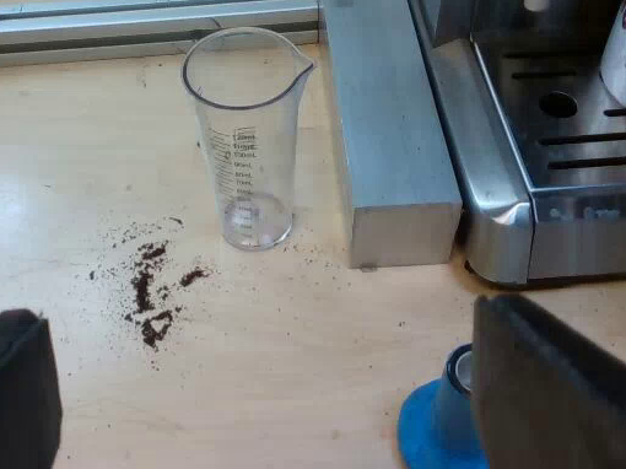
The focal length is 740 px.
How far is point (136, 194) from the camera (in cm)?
42.6
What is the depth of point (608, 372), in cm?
8.9
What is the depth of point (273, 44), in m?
0.34
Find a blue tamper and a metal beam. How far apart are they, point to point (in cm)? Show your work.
Blue tamper: pixel (428, 432), depth: about 30.3 cm
Metal beam: pixel (387, 64), depth: about 41.4 cm
Difference in the image plane: about 16.8 cm
Depth difference = 41.4 - 30.3 = 11.1 cm
Distance = sqrt(difference in the image plane^2 + depth difference^2) = sqrt(16.8^2 + 11.1^2) = 20.1 cm
